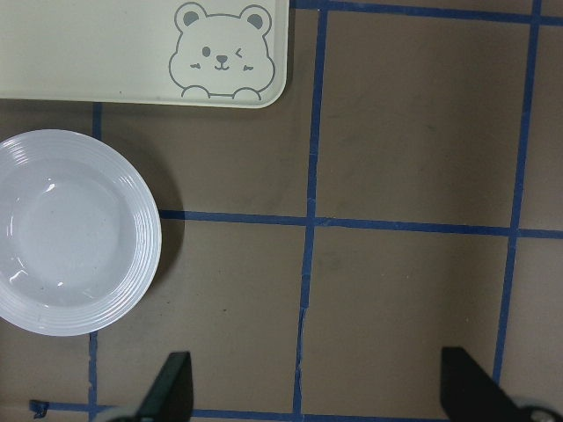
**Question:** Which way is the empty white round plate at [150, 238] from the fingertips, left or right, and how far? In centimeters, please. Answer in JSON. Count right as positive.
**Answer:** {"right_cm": -15.8}

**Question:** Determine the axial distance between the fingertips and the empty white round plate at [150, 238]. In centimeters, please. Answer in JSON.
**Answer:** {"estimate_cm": 28.8}

